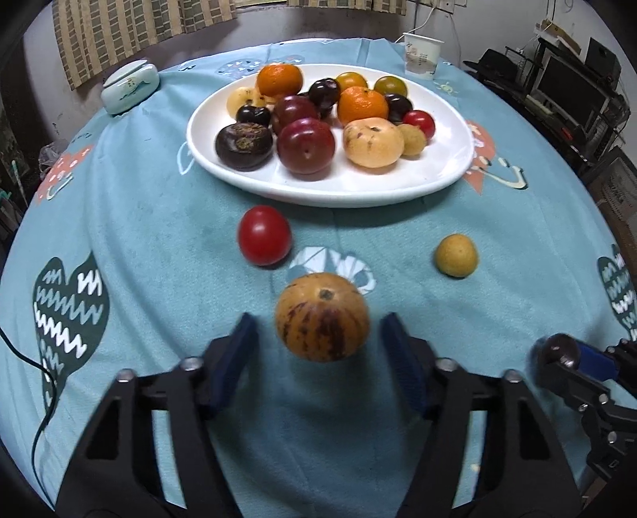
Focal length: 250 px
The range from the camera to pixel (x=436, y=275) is 14 centimeters.
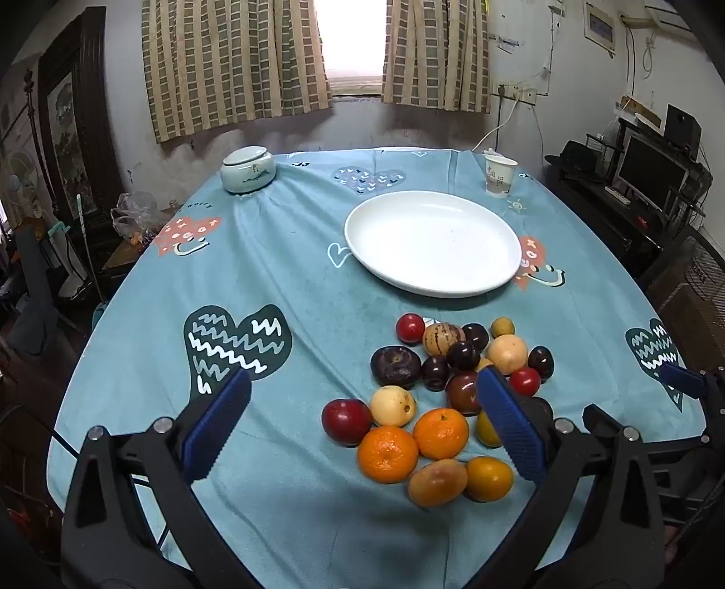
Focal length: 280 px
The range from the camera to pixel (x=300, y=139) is 112 centimeters.
